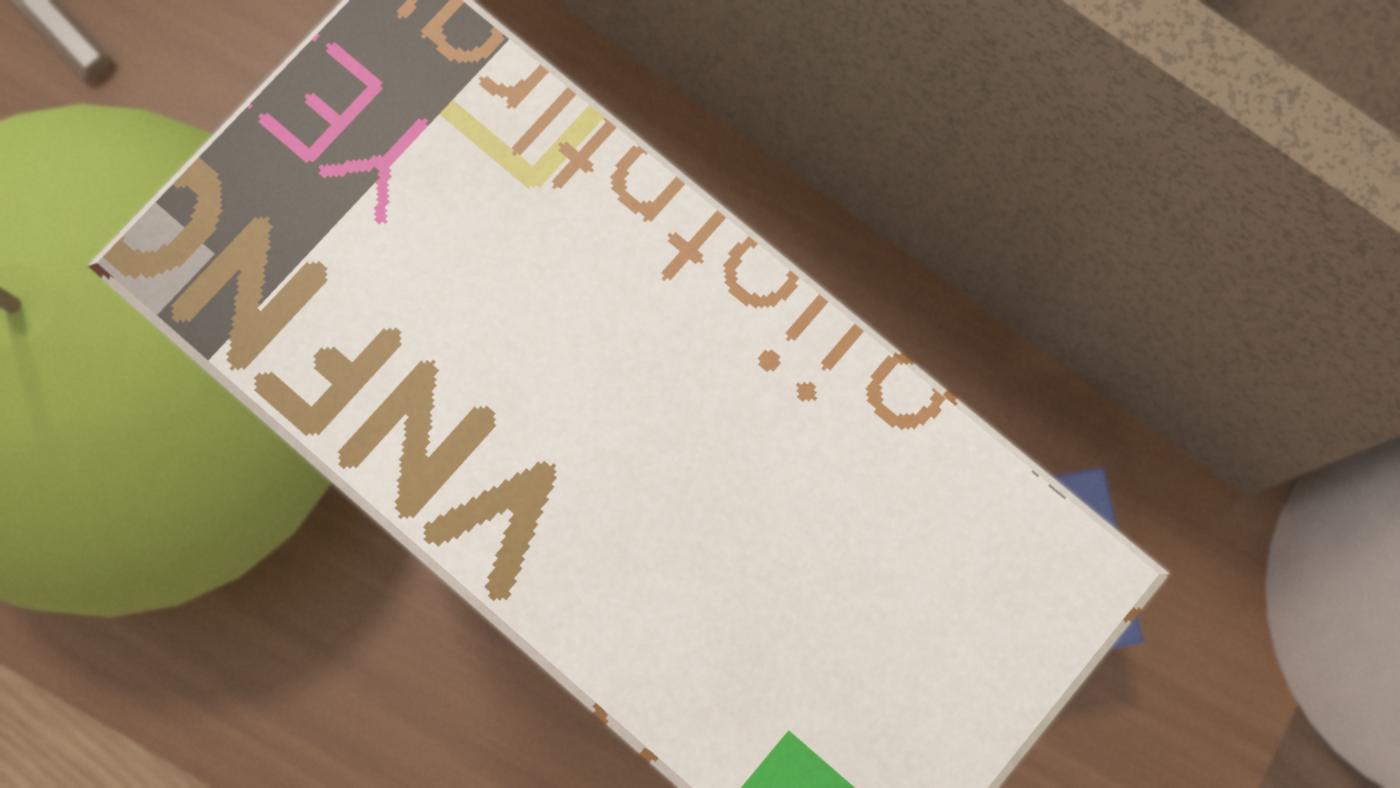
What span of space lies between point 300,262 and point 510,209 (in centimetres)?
1.9

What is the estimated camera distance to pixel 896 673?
137mm

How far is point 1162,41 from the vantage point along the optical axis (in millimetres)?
198

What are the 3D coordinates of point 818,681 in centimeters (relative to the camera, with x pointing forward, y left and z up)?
(13.6, -1.0, -2.4)

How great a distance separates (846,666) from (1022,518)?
0.019 meters

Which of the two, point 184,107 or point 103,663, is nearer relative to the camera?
point 103,663

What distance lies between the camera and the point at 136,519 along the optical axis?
0.243 metres

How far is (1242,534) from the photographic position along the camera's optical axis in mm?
307

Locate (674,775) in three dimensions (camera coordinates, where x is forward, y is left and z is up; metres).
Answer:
(0.135, 0.002, -0.031)

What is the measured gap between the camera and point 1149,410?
30.2 centimetres

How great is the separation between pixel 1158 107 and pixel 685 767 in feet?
0.369

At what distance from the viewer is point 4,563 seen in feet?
0.807

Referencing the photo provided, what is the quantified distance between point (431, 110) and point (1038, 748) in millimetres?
196

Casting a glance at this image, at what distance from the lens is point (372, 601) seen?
0.304 meters

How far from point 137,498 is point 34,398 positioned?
0.020 meters

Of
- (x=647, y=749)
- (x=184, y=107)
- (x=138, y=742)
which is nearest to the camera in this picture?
(x=647, y=749)

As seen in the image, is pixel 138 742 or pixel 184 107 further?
pixel 184 107

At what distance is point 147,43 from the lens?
325mm

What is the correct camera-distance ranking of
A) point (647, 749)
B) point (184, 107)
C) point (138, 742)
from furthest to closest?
point (184, 107) > point (138, 742) > point (647, 749)

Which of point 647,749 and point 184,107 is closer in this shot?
point 647,749

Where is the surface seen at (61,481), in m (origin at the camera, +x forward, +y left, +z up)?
(0.237, 0.091, -0.013)

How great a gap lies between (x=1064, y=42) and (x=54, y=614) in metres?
0.208

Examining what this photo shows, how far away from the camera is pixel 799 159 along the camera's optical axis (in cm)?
31.1
